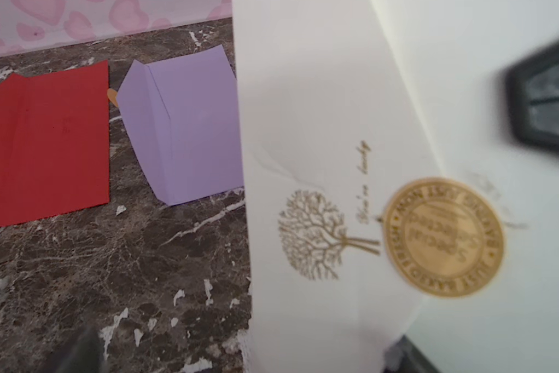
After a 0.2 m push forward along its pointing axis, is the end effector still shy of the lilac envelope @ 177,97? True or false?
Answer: True
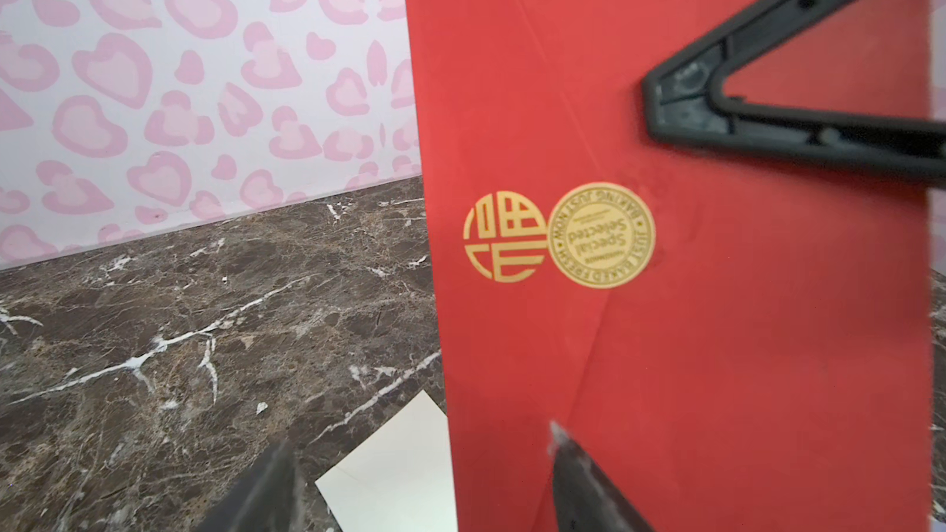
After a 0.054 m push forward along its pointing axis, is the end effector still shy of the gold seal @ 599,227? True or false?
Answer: False
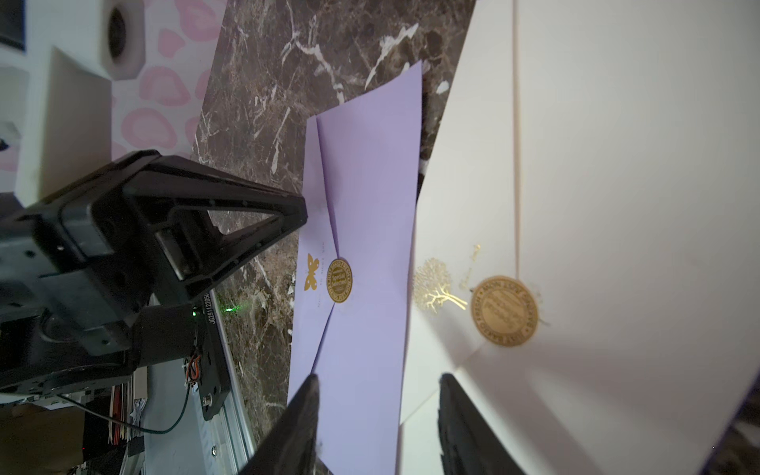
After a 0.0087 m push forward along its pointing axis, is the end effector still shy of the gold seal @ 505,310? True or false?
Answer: True
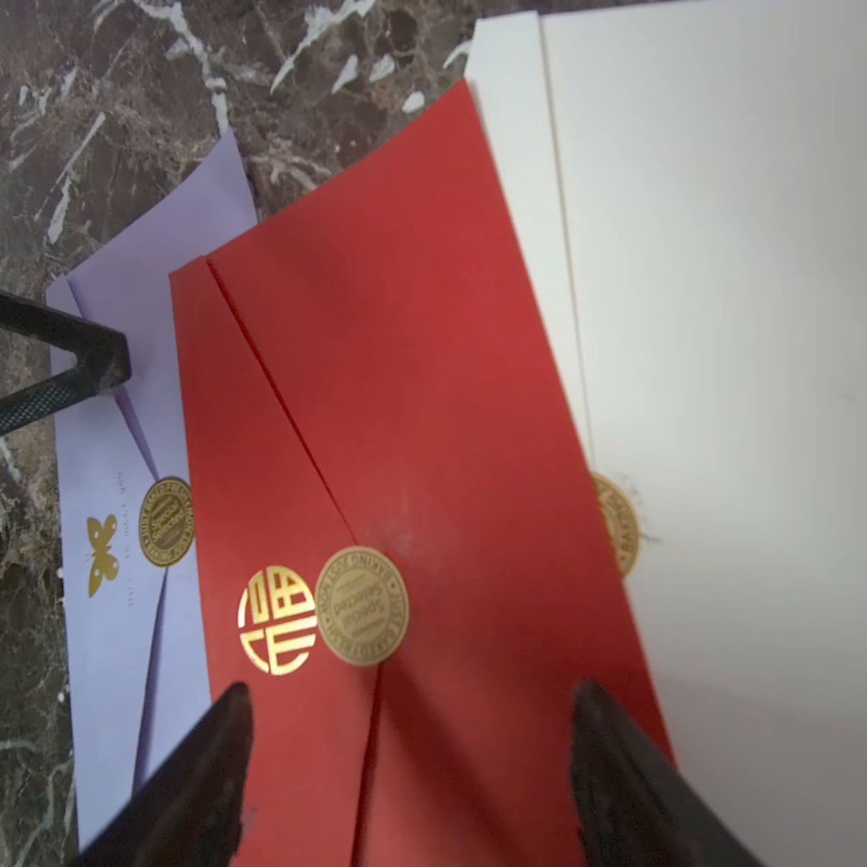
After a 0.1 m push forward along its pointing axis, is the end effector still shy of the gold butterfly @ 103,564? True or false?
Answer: False
